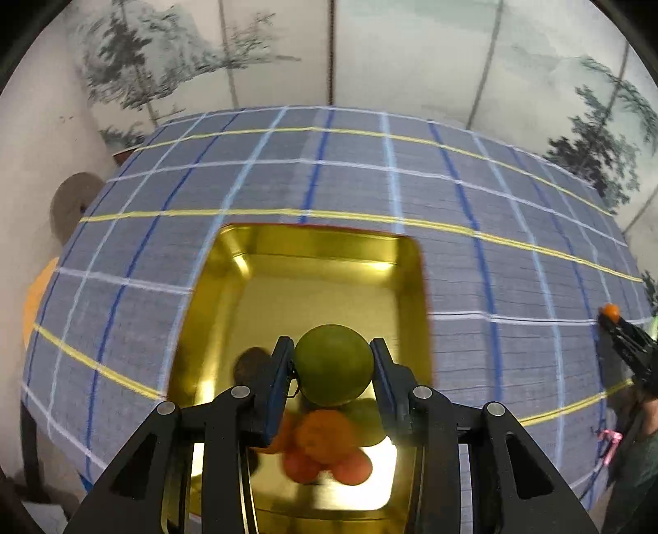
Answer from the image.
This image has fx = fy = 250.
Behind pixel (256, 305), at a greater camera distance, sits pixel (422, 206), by 7.2 cm.
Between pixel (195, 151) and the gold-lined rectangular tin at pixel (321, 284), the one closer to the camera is the gold-lined rectangular tin at pixel (321, 284).
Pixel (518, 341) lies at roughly 20.3 cm from the camera.
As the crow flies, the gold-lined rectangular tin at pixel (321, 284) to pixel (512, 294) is 21.3 cm.
